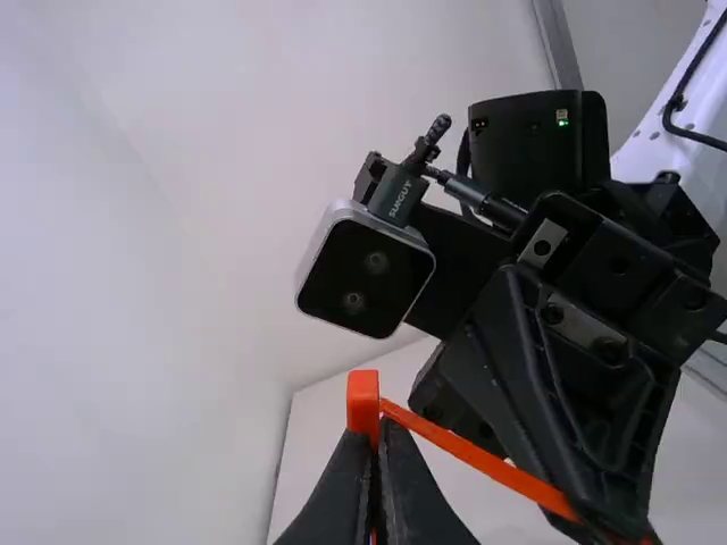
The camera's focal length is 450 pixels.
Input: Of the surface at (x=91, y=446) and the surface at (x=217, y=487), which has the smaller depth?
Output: The surface at (x=91, y=446) is nearer.
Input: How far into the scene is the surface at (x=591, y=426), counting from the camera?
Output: 13.5 centimeters from the camera.
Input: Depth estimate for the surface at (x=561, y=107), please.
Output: It's 21.3 centimeters away.
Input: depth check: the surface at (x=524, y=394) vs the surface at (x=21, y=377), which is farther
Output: The surface at (x=21, y=377) is farther.
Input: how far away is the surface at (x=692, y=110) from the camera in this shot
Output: Its depth is about 26.9 centimeters.
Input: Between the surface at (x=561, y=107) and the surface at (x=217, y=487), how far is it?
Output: Close to 67.6 centimeters.
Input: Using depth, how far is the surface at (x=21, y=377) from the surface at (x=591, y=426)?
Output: ~52.3 centimeters
